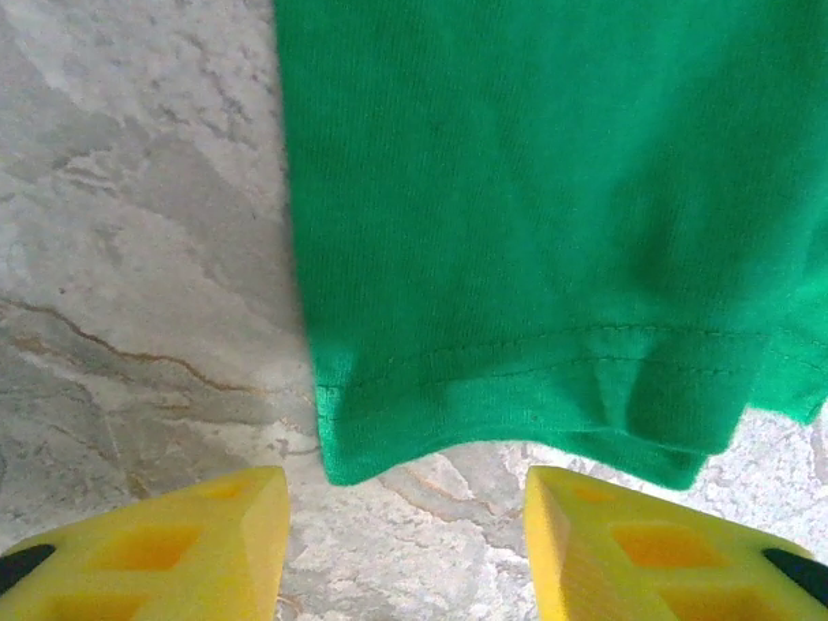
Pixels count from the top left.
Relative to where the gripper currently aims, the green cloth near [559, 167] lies 0.026 m right and 0.052 m up.
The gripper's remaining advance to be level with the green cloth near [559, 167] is 0.023 m.
